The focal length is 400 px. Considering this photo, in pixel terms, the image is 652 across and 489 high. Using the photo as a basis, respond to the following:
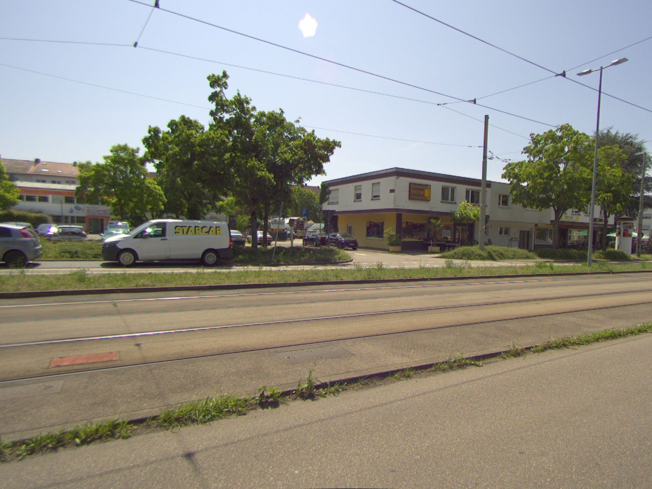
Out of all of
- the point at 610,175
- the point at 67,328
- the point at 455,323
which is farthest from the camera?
the point at 610,175

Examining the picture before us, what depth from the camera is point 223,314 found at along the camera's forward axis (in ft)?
24.9

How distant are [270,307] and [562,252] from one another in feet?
108

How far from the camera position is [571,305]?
9.24m

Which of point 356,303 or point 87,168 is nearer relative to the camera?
point 356,303

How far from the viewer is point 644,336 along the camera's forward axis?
6519 mm

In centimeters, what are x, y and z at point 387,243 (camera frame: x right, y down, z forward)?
(530, -12, 3397)

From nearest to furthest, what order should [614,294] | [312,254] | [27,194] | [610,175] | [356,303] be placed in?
[356,303] < [614,294] < [312,254] < [610,175] < [27,194]

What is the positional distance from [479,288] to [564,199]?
2744cm

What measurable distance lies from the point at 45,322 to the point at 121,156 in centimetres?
3749

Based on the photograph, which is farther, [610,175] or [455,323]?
[610,175]

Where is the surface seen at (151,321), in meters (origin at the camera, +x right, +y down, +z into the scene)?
(-2.91, 1.24, 6.92)

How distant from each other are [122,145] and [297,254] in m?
28.7

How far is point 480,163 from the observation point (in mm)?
29934

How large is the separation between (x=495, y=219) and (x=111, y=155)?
129ft

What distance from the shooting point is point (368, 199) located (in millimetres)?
37475

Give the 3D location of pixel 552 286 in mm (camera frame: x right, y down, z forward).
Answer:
(7224, 1297, 12327)

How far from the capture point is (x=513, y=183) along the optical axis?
37.1 metres

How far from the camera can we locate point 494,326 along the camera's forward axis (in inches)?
269

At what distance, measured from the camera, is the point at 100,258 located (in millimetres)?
16494

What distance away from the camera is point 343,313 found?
7.83 meters

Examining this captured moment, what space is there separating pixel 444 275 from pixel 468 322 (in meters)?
6.90

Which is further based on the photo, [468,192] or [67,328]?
[468,192]
